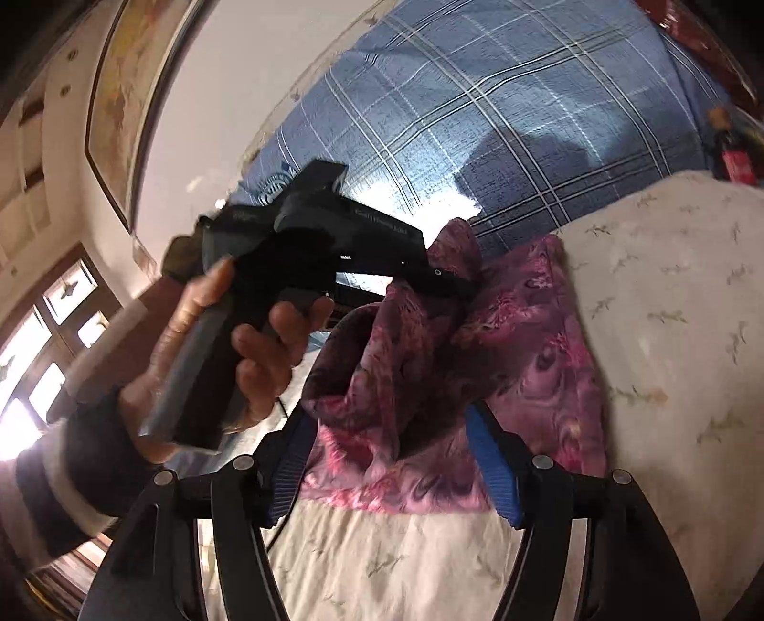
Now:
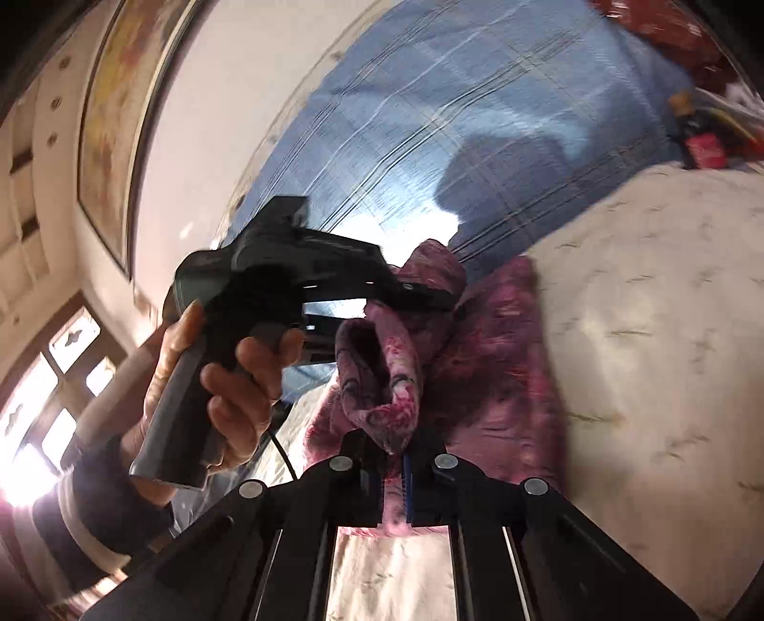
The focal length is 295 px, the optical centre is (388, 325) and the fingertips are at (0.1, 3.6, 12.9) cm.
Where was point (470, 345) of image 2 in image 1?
[502, 312]
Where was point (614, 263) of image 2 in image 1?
[648, 252]
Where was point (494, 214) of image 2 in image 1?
[526, 189]
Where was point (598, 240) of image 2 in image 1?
[630, 229]
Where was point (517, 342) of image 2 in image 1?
[554, 312]
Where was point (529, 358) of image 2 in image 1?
[567, 330]
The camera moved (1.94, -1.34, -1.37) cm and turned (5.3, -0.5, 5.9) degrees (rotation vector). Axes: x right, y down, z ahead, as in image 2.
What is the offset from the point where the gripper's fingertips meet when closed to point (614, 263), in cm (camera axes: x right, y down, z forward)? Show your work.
In image 1: (648, 252)
Lens distortion: too large to triangulate
Estimated depth ≈ 15.7 cm
Right of the camera ≈ 15.8 cm
Down from the camera ≈ -4.3 cm
Offset = (right, down, depth) - fingertips = (15.8, -4.3, 15.7) - (0.1, 3.6, 12.9) = (15.7, -7.9, 2.8) cm
Between the fingers? no
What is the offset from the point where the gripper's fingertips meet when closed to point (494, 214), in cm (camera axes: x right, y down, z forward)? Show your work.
In image 1: (526, 189)
Lens distortion: too large to triangulate
Estimated depth ≈ 30.3 cm
Right of the camera ≈ 12.1 cm
Down from the camera ≈ -12.7 cm
Offset = (right, down, depth) - fingertips = (12.1, -12.7, 30.3) - (0.1, 3.6, 12.9) = (12.0, -16.3, 17.4) cm
Between the fingers? no
